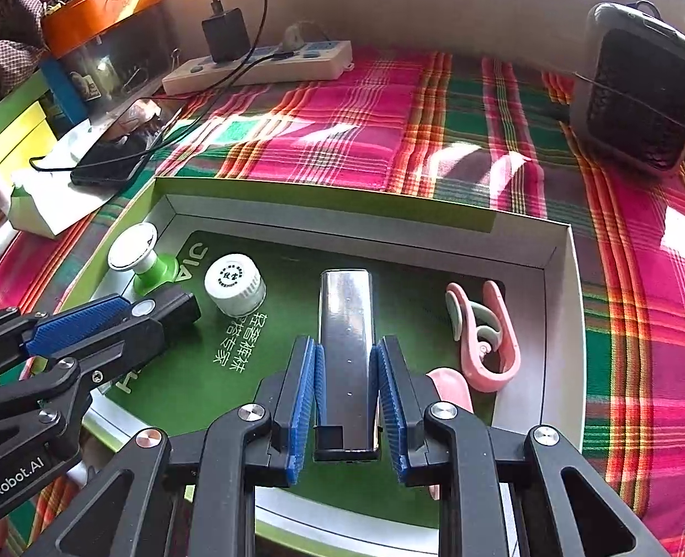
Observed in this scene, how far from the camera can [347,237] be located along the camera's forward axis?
0.181 metres

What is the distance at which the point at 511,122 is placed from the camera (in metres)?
0.246

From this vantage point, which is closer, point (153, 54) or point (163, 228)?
point (163, 228)

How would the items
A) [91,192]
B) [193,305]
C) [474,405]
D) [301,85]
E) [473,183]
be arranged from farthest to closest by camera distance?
[301,85] > [91,192] > [473,183] > [193,305] > [474,405]

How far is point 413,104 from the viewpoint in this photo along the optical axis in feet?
0.894

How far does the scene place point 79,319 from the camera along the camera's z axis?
0.406 ft

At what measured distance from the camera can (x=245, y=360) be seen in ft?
0.499

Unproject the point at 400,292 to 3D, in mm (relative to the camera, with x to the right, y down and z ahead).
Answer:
(28, 7, 163)

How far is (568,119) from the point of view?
0.244m

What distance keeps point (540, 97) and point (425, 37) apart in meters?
0.176

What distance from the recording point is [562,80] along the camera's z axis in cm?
29.5

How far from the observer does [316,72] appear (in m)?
0.315

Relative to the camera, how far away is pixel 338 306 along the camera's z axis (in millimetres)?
133

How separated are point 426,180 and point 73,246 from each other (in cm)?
28.8

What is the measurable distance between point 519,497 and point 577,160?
25.2cm

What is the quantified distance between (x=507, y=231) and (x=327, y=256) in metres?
0.093

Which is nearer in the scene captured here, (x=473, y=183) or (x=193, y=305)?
(x=193, y=305)

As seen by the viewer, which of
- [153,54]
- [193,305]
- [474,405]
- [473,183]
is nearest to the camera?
[474,405]

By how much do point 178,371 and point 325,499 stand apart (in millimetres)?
93

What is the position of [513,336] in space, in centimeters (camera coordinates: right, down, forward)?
(6.9, 2.4, 12.4)

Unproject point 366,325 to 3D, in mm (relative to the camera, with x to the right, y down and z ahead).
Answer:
(9, 18, 128)

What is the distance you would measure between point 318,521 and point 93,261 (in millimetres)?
176

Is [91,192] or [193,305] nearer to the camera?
[193,305]
